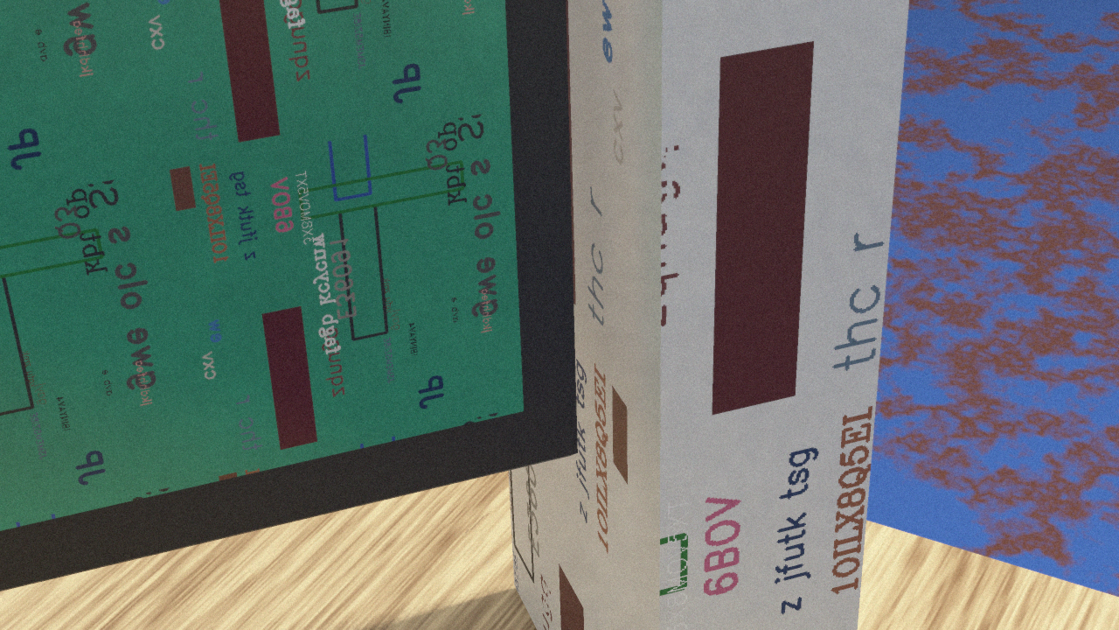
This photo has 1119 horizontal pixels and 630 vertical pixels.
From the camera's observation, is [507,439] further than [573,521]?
No

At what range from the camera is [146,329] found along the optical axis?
24.9 centimetres

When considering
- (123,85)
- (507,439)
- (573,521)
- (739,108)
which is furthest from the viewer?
(573,521)

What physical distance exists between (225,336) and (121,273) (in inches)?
0.72

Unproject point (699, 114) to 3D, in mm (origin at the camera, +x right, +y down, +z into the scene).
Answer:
(20, -28, 250)

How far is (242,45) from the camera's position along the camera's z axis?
0.233 m

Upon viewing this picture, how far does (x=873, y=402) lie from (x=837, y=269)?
2.8 cm

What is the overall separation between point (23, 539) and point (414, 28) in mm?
95

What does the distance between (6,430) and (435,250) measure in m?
0.066

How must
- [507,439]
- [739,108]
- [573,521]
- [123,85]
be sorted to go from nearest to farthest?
[123,85] → [739,108] → [507,439] → [573,521]

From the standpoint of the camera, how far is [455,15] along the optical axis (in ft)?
0.793

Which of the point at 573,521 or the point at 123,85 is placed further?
the point at 573,521

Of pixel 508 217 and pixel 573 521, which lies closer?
pixel 508 217

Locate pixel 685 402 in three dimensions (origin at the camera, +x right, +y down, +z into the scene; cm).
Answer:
(2.0, 1.3, 27.5)

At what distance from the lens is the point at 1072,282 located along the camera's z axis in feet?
7.317

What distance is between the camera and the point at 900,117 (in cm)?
264.0

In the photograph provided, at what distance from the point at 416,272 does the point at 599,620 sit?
10.2cm

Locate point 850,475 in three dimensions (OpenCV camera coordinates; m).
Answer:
(0.048, 0.027, 0.295)

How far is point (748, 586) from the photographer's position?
11.83 inches

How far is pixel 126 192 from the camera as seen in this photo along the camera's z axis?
238 millimetres

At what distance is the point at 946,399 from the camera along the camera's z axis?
202.1 cm

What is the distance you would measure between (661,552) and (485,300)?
0.179ft

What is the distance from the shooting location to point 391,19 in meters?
0.239
